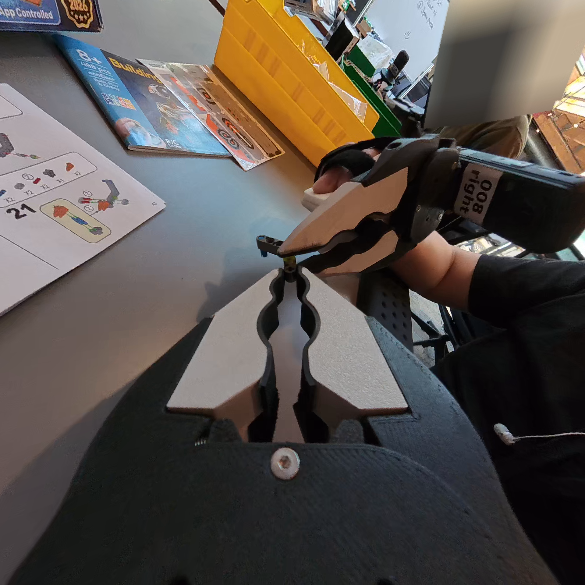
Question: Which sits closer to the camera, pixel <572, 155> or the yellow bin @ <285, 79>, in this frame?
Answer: the yellow bin @ <285, 79>

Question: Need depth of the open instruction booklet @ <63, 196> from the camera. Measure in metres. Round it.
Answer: 0.16m

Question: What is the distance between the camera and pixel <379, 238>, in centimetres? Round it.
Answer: 18cm

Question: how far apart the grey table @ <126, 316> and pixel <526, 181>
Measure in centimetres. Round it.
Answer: 26cm

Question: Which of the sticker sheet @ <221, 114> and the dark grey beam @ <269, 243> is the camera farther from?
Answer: the sticker sheet

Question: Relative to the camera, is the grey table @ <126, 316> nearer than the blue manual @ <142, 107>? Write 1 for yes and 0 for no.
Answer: 1

